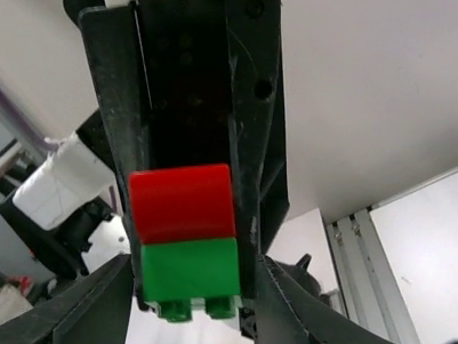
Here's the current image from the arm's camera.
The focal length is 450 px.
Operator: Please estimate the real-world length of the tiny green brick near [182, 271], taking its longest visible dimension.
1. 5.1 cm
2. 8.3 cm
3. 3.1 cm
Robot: 3. 3.1 cm
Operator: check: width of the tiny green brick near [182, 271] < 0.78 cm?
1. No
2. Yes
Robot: 1. No
